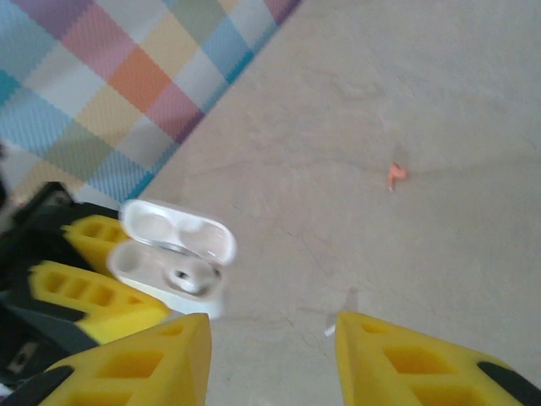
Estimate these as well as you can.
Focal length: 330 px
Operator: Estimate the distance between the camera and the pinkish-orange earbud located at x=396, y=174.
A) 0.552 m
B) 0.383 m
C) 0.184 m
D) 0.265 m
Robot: B
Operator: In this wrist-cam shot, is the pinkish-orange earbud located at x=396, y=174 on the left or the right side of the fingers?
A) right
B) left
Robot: A
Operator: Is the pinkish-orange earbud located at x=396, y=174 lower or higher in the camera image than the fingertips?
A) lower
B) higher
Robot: B
